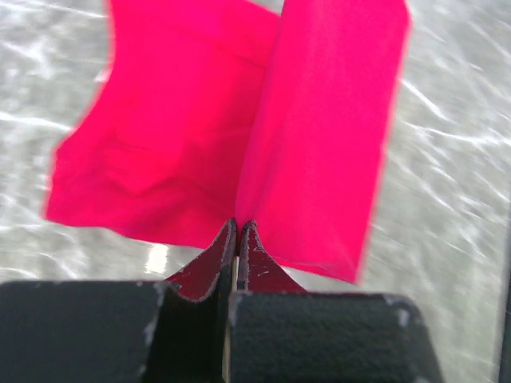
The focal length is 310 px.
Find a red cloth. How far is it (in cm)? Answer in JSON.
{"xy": [149, 167], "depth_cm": 26.4}
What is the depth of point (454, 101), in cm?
35.0
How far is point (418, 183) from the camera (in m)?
0.328
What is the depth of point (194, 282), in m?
0.080
